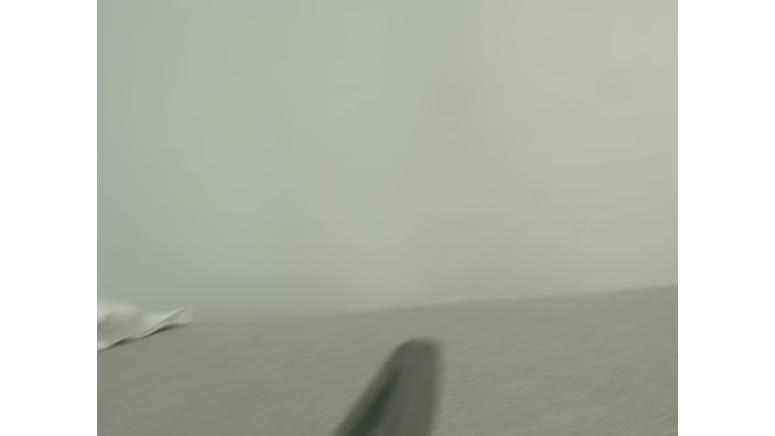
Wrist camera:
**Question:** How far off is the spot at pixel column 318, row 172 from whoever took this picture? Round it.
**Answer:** About 72 cm

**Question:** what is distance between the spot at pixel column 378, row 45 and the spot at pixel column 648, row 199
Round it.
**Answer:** About 28 cm

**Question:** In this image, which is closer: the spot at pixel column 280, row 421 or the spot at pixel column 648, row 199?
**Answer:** The spot at pixel column 280, row 421

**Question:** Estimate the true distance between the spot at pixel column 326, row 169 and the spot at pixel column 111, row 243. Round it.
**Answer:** About 28 cm

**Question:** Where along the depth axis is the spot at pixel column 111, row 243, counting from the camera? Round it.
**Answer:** About 85 cm

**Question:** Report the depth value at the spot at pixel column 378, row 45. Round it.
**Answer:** About 66 cm

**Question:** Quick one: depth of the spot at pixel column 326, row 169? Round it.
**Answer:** About 71 cm

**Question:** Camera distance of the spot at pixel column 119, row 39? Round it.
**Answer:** About 77 cm

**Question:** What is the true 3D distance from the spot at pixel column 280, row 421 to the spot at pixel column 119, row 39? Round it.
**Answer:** About 51 cm

